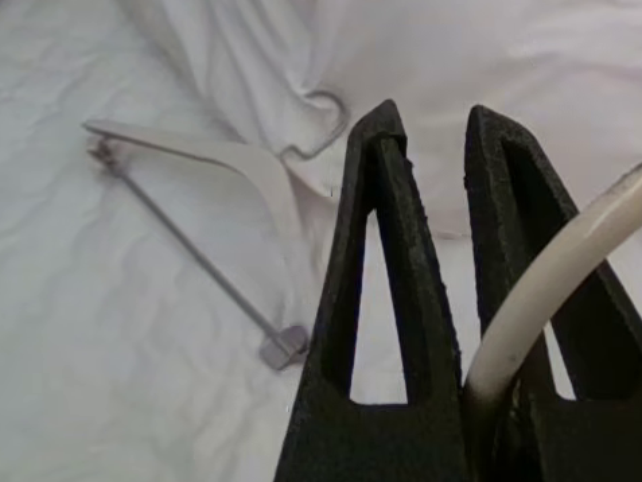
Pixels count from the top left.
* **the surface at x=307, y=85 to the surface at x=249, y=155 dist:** 102 mm
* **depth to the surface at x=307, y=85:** 969 mm
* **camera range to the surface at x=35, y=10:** 1215 mm
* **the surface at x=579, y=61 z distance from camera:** 855 mm
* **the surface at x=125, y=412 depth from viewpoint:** 857 mm
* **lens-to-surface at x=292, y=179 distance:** 984 mm
